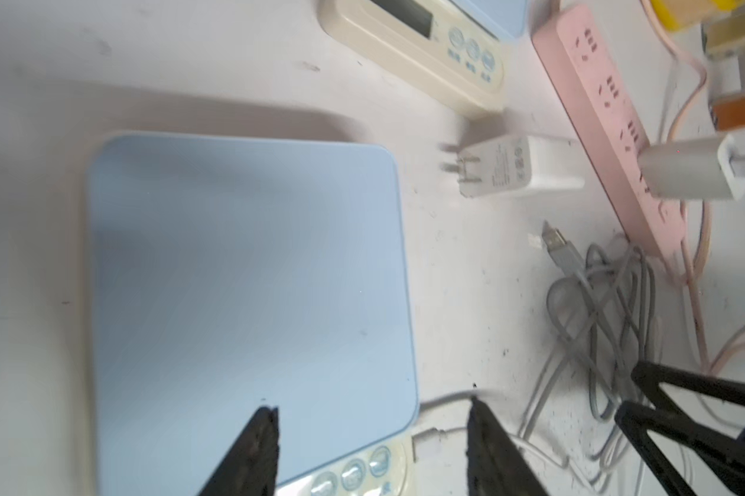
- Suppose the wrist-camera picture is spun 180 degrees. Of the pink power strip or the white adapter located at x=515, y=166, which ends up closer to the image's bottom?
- The pink power strip
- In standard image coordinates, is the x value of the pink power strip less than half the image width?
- No
